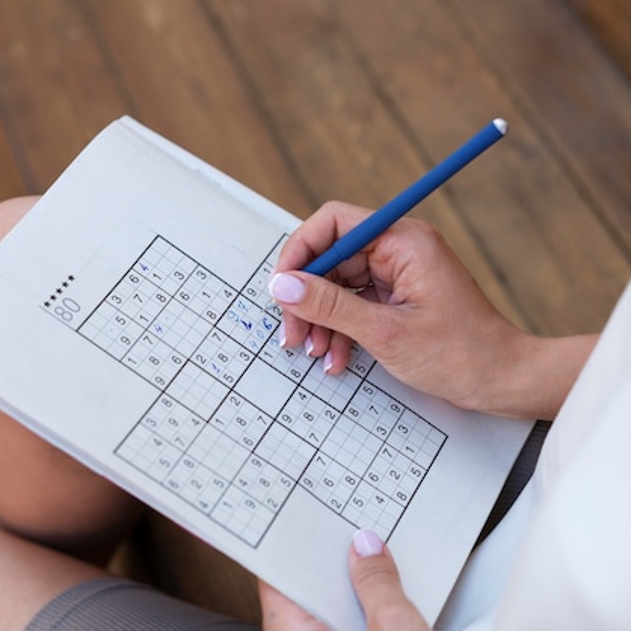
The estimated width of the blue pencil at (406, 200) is 1 centimetre.
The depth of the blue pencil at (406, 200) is 70 centimetres.
